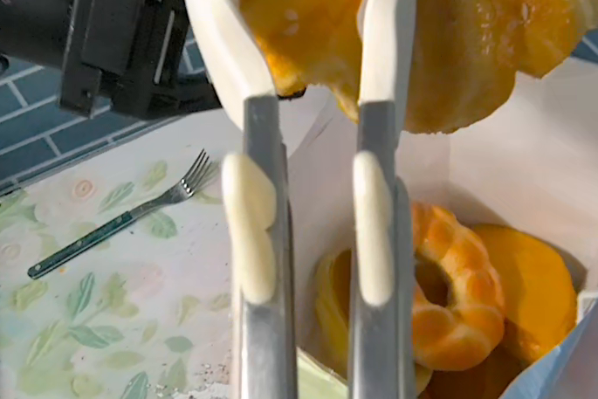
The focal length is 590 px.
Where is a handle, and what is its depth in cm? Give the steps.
Location: (120, 222)
Edges: (29, 275), (142, 210)
Size in the image = √((142 − 29)² + (275 − 210)²) = 130 px
Real size ≈ 13.0 cm
Distance from the camera = focal length × real size / size in the image = 590 × 13.0 / 130 = 59.0 cm
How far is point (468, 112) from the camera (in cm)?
15.6
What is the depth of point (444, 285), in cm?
35.4
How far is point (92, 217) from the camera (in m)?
0.643
